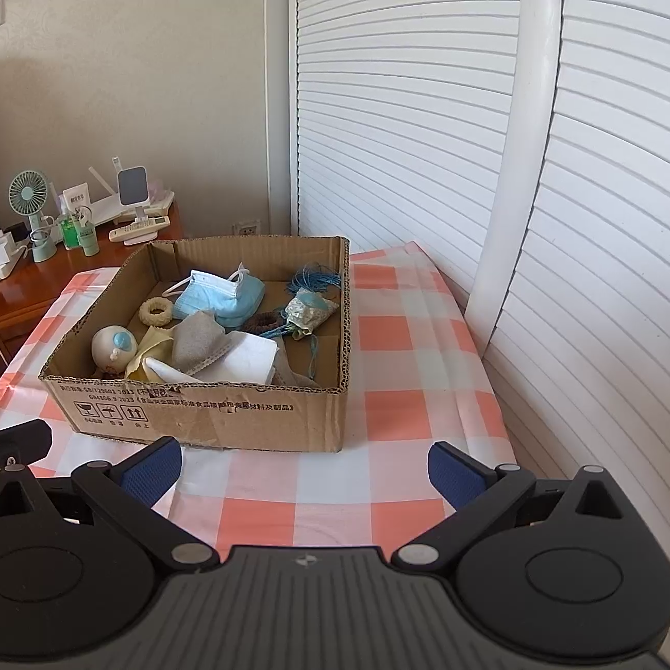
From this camera angle, which side of the blue face mask should you search to find the round plush toy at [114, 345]: right or left?
Left
If the round plush toy were pushed sideways until it fit snugly against the blue face mask, which way would it travel in the photo, right or left?
Right
